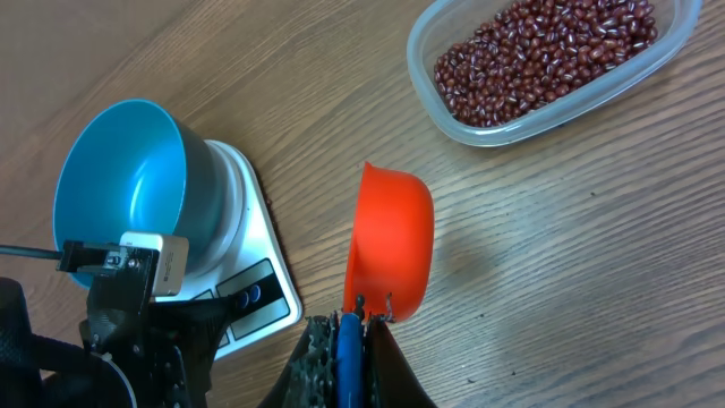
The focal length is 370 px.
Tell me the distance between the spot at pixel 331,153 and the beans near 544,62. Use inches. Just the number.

7.6

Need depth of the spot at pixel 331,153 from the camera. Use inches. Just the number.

14.0

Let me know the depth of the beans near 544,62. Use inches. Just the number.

9.7

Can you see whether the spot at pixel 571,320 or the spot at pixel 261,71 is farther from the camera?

spot at pixel 261,71

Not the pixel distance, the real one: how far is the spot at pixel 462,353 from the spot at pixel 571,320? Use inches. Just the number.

3.2

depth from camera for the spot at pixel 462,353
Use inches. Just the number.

11.0

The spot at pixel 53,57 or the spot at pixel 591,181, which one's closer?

spot at pixel 591,181

